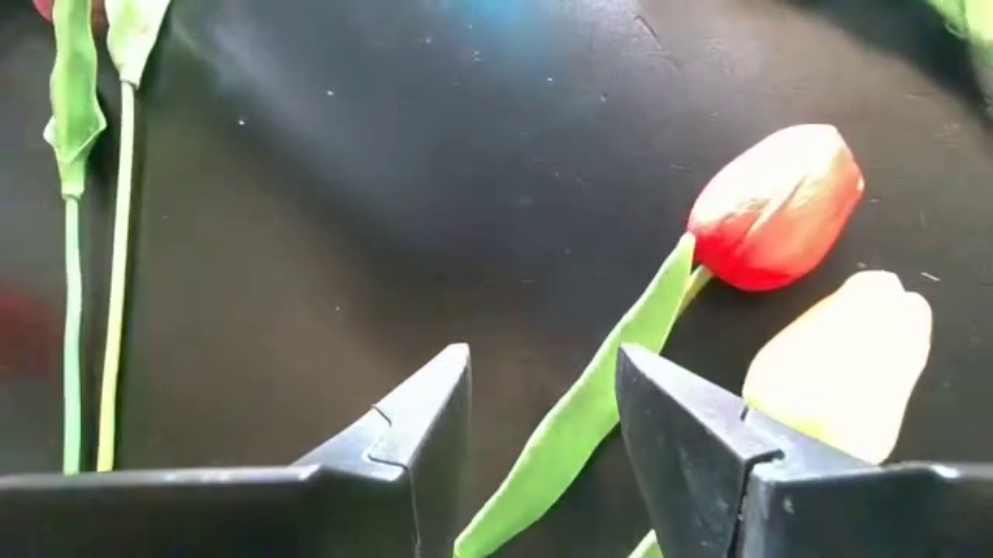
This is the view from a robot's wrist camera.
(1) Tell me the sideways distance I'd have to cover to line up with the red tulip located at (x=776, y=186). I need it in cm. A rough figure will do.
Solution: right: 5
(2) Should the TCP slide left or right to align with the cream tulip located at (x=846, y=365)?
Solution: right
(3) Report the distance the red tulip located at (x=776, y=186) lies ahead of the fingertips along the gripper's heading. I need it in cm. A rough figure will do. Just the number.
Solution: 2
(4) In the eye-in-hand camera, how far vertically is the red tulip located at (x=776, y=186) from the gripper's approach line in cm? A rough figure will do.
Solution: up: 3
